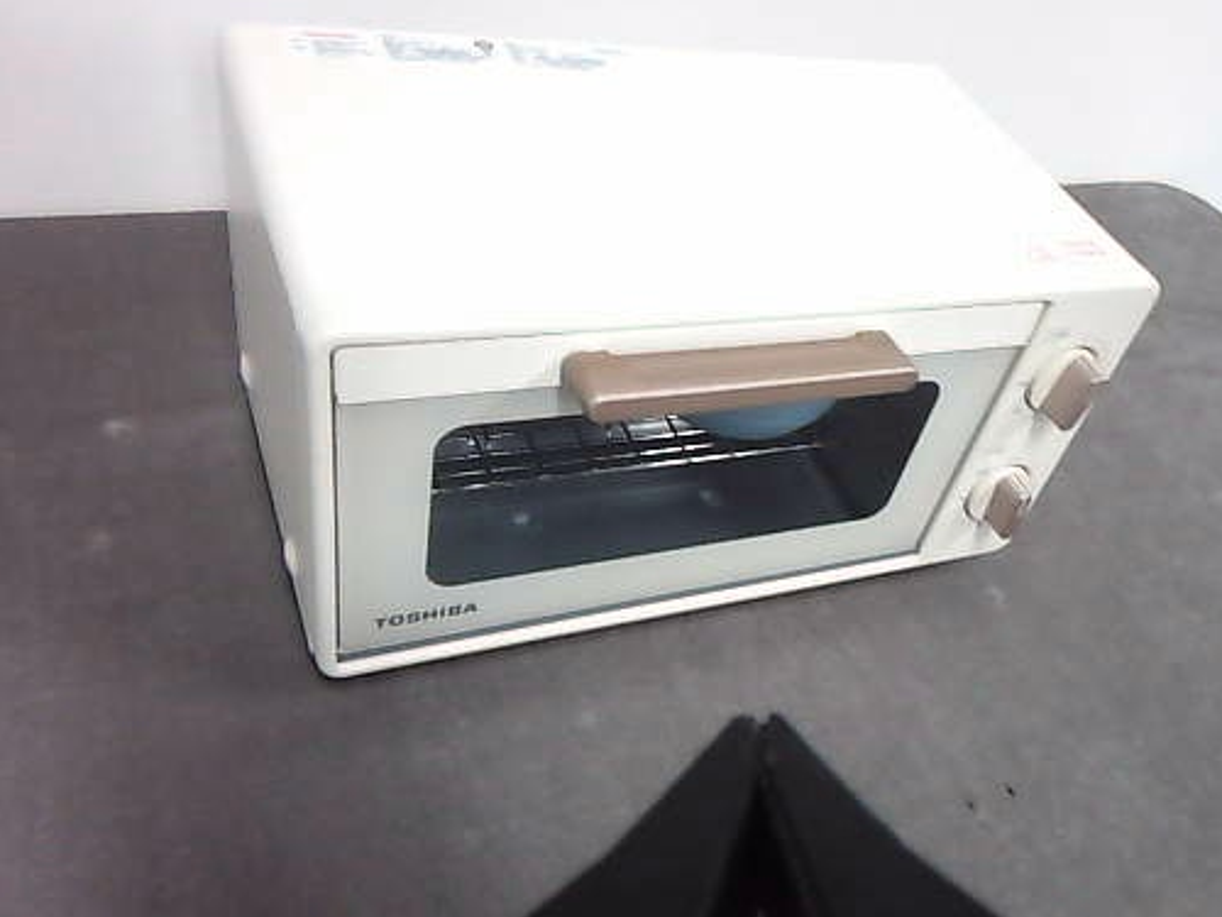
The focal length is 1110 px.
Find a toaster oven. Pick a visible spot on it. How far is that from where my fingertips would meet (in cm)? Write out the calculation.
Where the fingertips would meet: pixel (756, 751), depth ≈ 13.3 cm
Toaster oven: pixel (621, 336), depth ≈ 38.0 cm
Ahead = object depth - fingertip depth = 38.0 - 13.3 = 24.7 cm
Right of the fingertips ≈ -4.6 cm
Down from the fingertips ≈ -9.2 cm
Total distance = sqrt(ahead^2 + right^2 + down^2) = sqrt(24.7^2 + (-4.6)^2 + (-9.2)^2) = 26.8 cm
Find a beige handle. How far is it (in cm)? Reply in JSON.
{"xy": [617, 390], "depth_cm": 36.7}
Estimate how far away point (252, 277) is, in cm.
45.7
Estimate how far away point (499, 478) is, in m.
0.467
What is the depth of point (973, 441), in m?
0.527
